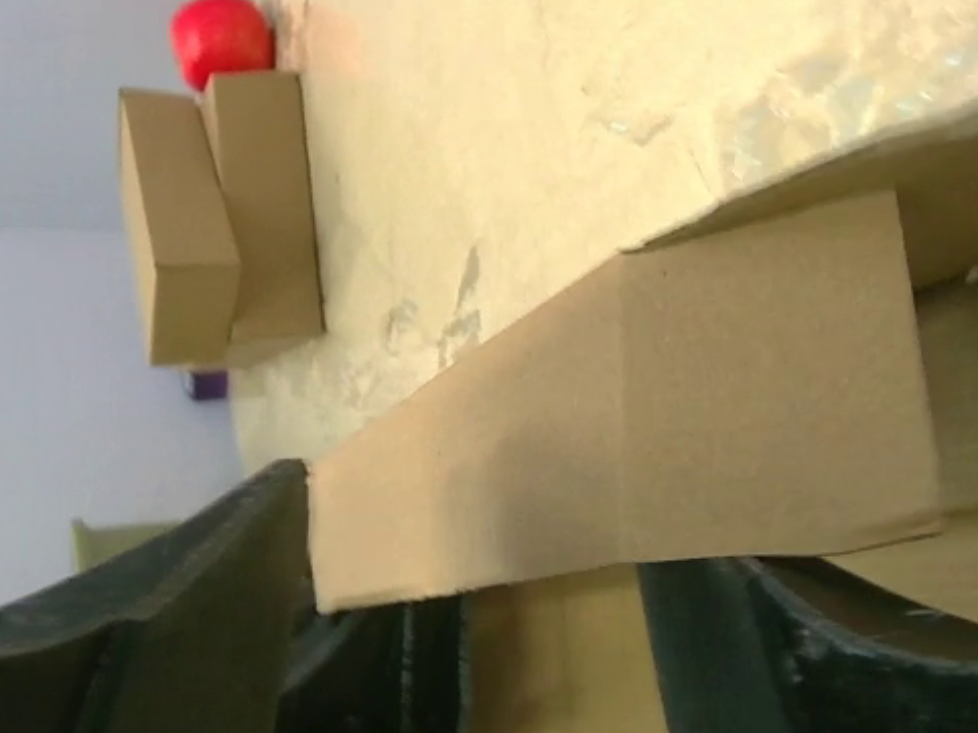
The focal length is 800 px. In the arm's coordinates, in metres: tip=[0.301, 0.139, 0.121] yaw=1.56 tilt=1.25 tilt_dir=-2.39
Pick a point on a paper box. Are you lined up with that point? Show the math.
Paper box: pixel (830, 368)
Where the gripper would land, going straight down: (862, 430)
Offset right in the picture ≈ 0.066 m, ignoring height (the point only appears left of the landing spot because of the viewpoint)
Offset up in the picture ≈ 0.026 m
Picture right, in the arm's axes = (cos(yaw), sin(yaw)) = (cos(1.56), sin(1.56)) = (0.011, 1.000)
Picture up, in the arm's axes = (-sin(yaw), cos(yaw)) = (-1.000, 0.011)
Move = offset right · picture right + offset up · picture up = 0.066 · (0.011, 1.000) + 0.026 · (-1.000, 0.011) = (-0.025, 0.066) m
Target = tip + move = (0.301, 0.139) + (-0.025, 0.066) = (0.276, 0.205) m
Distance to move = √((-0.025)² + 0.066²) = 0.071 m
Lined up (within 0.02 m)? 0.071 ≥ 0.02, so no
